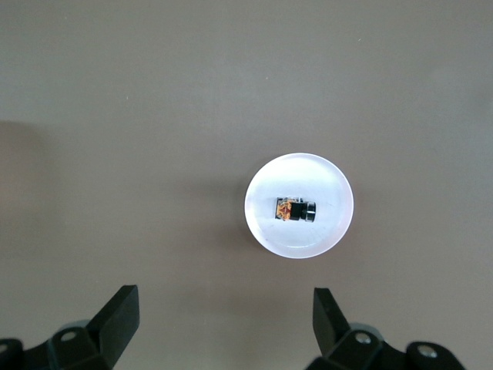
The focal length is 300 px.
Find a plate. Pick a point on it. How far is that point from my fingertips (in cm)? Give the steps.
Where the fingertips would meet: at (228, 294), depth ≈ 16.4 cm
Plate: at (300, 176), depth ≈ 51.3 cm
Ahead = object depth - fingertip depth = 51.3 - 16.4 = 34.9 cm
Right of the fingertips ≈ 10.1 cm
Down from the fingertips ≈ -7.6 cm
Total distance = √(ahead² + right² + down²) = √(34.9² + 10.1² + (-7.6)²) = 37.1 cm
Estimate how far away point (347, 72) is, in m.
0.487
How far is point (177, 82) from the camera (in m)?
0.501
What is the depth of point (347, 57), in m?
0.483
